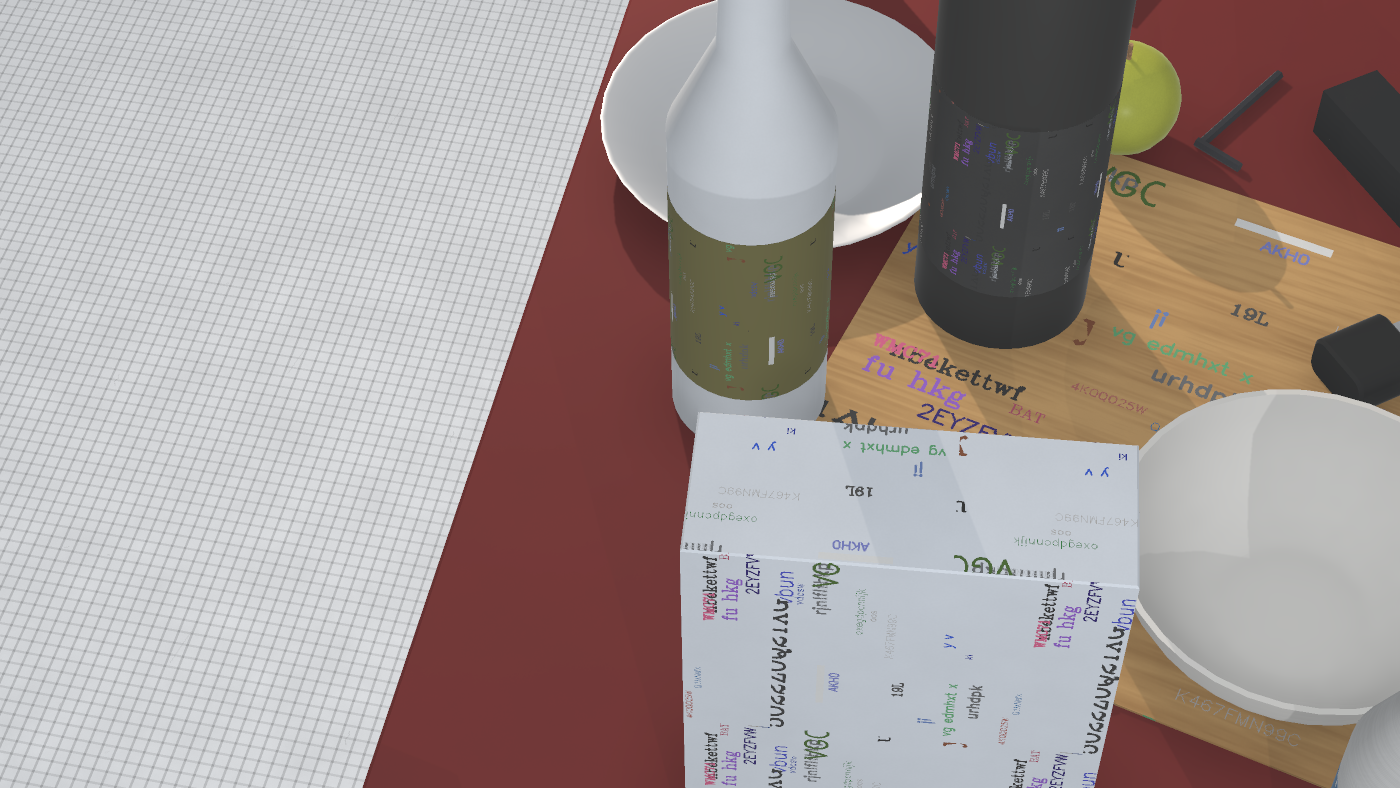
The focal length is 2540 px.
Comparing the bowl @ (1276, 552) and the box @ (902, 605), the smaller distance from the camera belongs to the box.
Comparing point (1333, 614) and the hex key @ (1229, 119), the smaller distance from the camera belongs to point (1333, 614).
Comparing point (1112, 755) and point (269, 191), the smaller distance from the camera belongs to point (1112, 755).
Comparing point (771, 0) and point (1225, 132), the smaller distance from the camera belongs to point (771, 0).
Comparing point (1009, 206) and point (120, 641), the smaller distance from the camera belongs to point (1009, 206).
